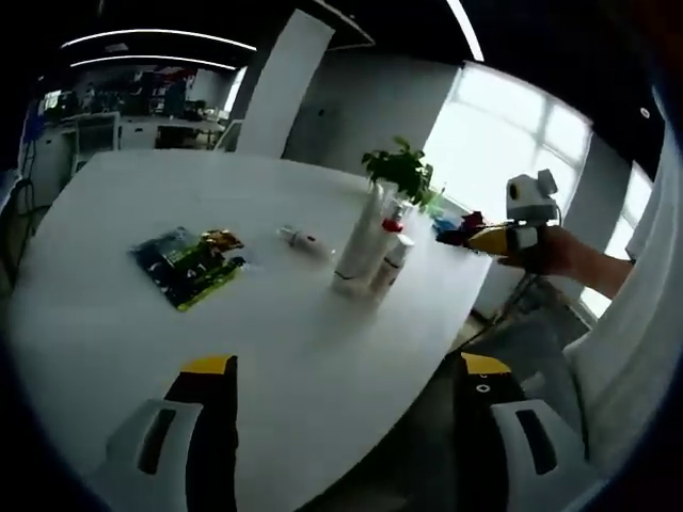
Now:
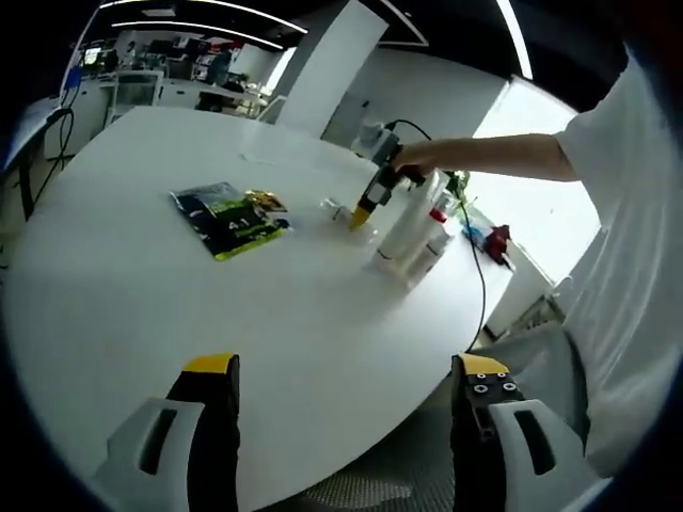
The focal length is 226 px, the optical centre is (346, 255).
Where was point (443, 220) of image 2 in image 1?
[399, 229]
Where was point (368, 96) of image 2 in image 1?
[323, 105]
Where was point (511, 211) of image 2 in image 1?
[481, 196]
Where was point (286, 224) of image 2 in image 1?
[242, 261]
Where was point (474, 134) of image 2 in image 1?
[432, 129]
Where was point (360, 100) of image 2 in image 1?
[315, 110]
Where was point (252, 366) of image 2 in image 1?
hidden
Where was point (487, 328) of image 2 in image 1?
[475, 312]
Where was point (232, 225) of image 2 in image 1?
[190, 273]
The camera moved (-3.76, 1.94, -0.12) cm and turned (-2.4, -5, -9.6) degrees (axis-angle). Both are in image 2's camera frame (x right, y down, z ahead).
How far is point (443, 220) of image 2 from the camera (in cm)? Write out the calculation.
In image 1: (399, 229)
Lens distortion: too large to triangulate
Estimated depth: about 34.4 cm
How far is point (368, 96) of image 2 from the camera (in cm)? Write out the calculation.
In image 1: (323, 105)
Lens distortion: too large to triangulate
Estimated depth: about 291.5 cm
